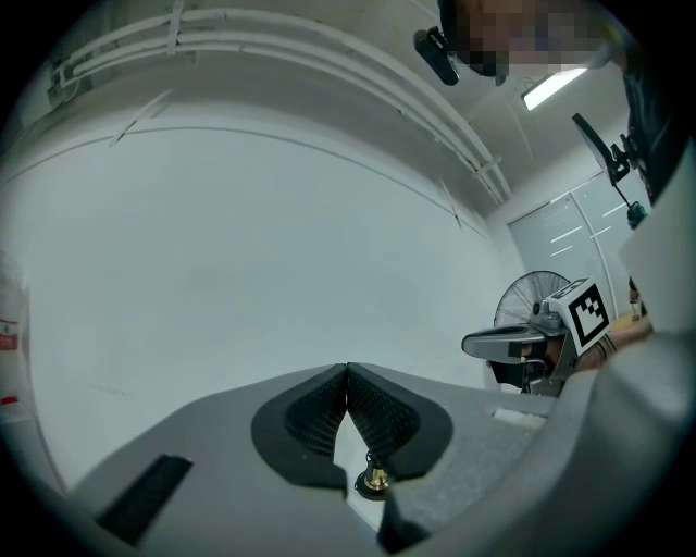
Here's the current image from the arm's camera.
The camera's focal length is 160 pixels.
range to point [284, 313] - 44.9 centimeters.
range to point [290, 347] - 42.6 centimeters.
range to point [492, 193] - 177.1 centimeters.
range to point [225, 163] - 50.1 centimeters.
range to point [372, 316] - 57.7 centimeters.
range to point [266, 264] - 47.1 centimeters.
